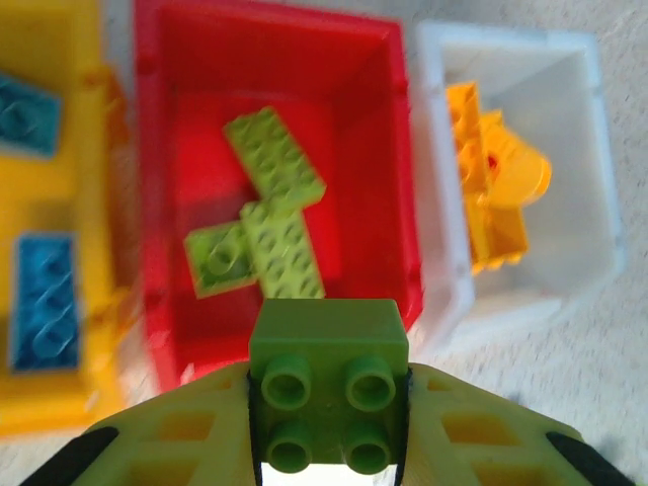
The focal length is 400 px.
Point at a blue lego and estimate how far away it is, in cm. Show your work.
Pixel: (46, 319)
Edge pixels: (44, 235), (44, 370)
Size in pixels = 370 − 235 = 135 px
Real size ≈ 6.2 cm
Depth = focal length × real size / size in pixels = 400 × 6.2 / 135 = 18.4 cm
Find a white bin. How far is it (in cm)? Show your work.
Pixel: (539, 75)
Edge pixels: (517, 328), (519, 29)
Size in pixels = √((519 − 517)² + (328 − 29)²) = 299 px
Real size ≈ 17.6 cm
Depth = focal length × real size / size in pixels = 400 × 17.6 / 299 = 23.5 cm
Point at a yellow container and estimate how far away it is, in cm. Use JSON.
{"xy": [53, 35], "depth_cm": 15.2}
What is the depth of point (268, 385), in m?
0.07
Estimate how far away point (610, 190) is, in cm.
22.8
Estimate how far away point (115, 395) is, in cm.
15.9
